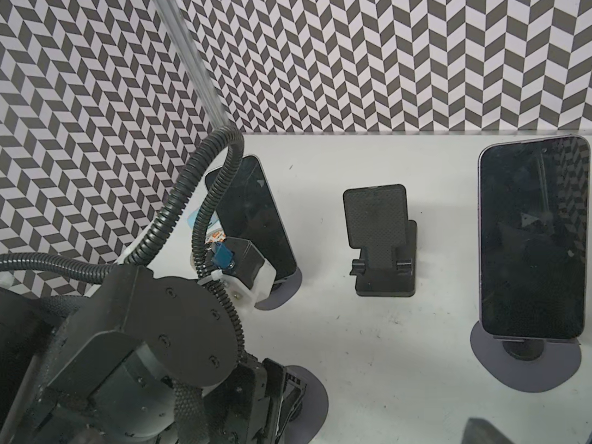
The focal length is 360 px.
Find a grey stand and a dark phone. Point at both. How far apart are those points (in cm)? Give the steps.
Grey stand: at (533, 366), depth ~ 32.8 cm
Dark phone: at (246, 209), depth ~ 43.2 cm
Difference across the image ~ 29.8 cm
Depth difference = 43.2 - 32.8 = 10.4 cm
Total distance = sqrt(difference across the image**2 + depth difference**2) = sqrt(29.8**2 + 10.4**2) = 31.6 cm
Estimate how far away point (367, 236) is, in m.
0.41
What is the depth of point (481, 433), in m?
0.08
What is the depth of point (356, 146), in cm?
66.6
